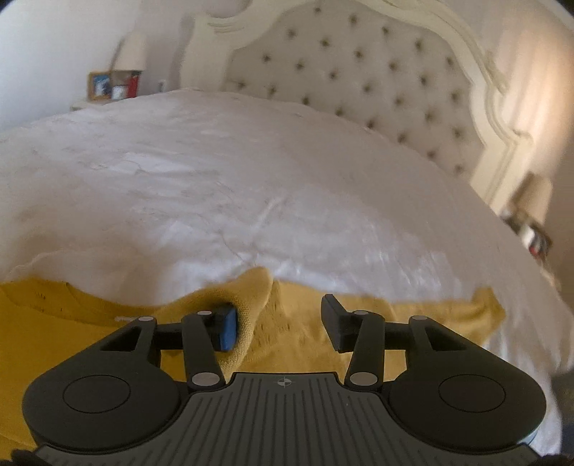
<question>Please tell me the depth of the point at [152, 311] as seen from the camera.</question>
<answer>Around 226 mm.</answer>
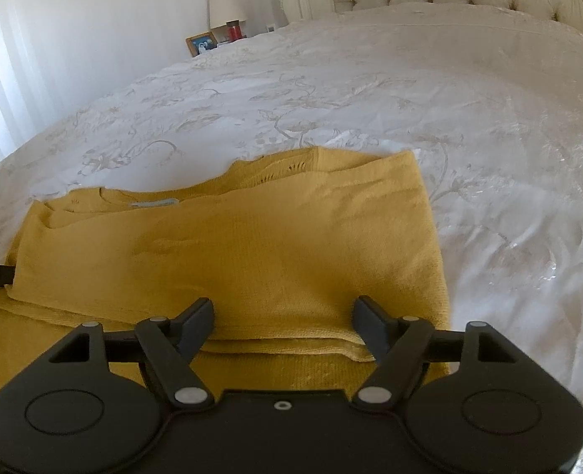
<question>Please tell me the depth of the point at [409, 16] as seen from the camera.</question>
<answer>Around 659 mm.</answer>
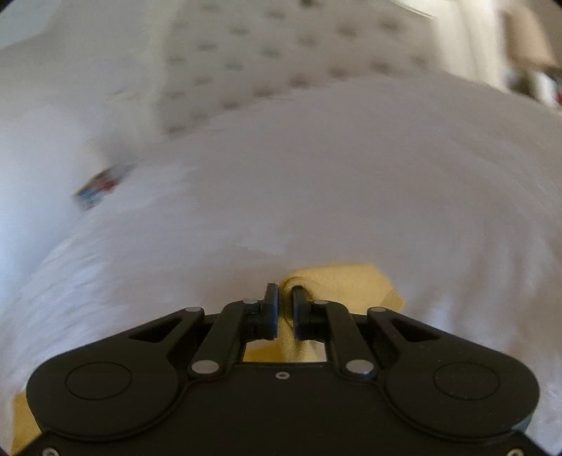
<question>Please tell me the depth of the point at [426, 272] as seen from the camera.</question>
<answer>Around 238 mm.</answer>
